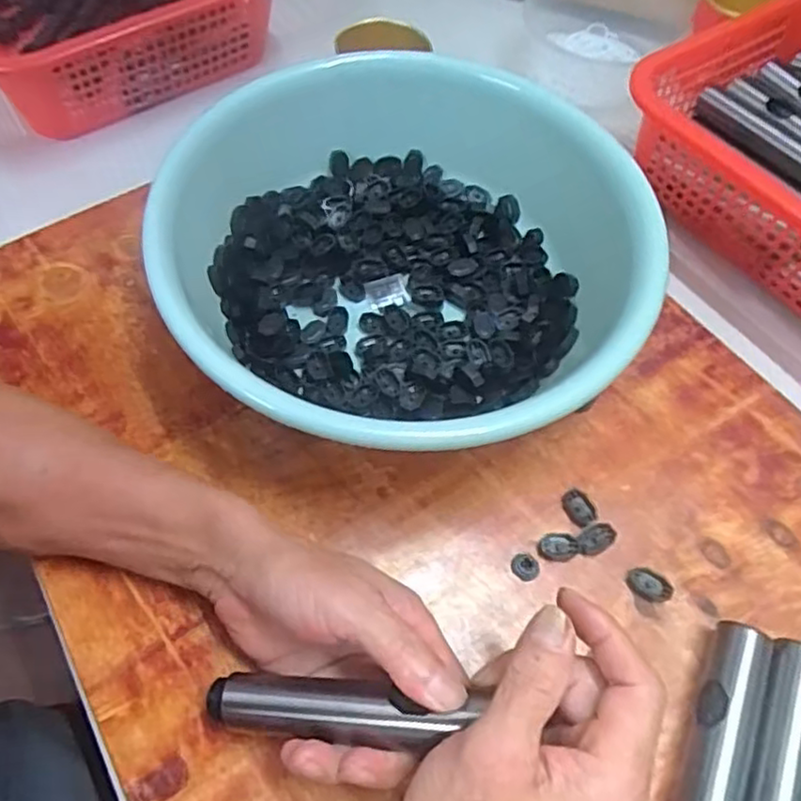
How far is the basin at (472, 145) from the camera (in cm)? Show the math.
Endpoints: (143, 250), (667, 250)
Real size ≈ 35.0 cm
Apparent size = 667 − 143 = 524 px
Focal length ≈ 670 px
Distance = focal length × real size ÷ apparent size = 670 × 35.0 ÷ 524 = 44.8 cm
